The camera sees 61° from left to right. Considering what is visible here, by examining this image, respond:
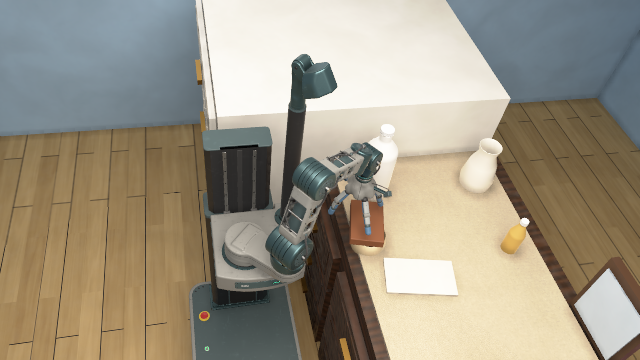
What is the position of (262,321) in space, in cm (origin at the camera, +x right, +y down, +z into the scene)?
(-25.7, 63.1, 240.1)

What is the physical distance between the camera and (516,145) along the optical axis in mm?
3732

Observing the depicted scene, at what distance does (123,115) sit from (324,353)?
1991 mm

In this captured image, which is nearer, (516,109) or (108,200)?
(108,200)

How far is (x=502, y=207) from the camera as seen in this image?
2.142 metres

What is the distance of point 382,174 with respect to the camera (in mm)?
1984

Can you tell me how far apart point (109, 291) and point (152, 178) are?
30.08 inches

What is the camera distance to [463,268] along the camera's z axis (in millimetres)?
1928

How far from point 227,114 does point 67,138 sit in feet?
6.225

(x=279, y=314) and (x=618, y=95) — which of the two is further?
(x=618, y=95)

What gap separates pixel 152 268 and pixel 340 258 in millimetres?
1228

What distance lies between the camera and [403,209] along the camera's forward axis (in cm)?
208.2

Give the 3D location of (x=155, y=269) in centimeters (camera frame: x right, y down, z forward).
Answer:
(-85.6, 46.6, 280.1)

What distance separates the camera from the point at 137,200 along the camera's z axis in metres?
3.083

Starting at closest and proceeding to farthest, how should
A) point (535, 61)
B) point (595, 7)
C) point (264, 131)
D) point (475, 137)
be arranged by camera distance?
point (264, 131) < point (475, 137) < point (595, 7) < point (535, 61)

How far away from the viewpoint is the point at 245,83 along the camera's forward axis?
6.663 ft

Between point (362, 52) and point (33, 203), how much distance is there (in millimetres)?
2036

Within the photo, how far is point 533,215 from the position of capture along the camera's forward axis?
3320 millimetres

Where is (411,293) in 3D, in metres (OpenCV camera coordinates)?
(0.311, 0.386, 1.829)

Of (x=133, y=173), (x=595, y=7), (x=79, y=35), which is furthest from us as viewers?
(x=595, y=7)

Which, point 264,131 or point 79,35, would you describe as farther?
point 79,35

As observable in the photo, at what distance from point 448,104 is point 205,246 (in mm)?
1544

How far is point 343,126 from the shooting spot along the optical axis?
6.764ft
